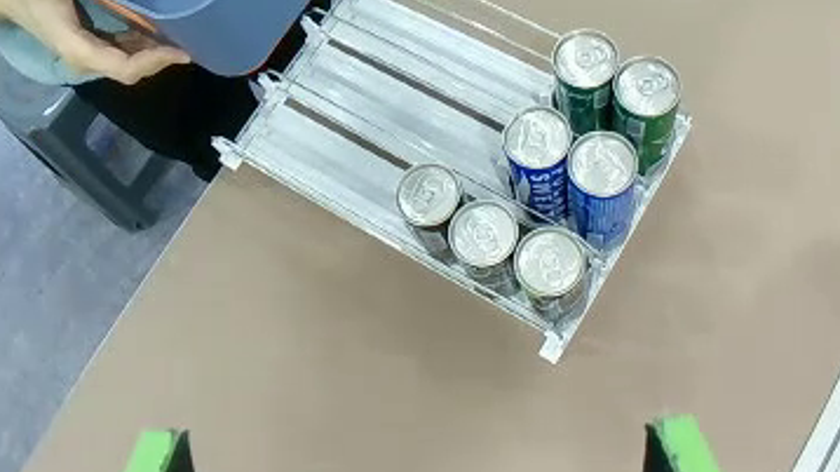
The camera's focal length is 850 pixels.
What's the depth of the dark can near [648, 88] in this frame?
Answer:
61.9 cm
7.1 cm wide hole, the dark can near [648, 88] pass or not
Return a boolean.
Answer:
true
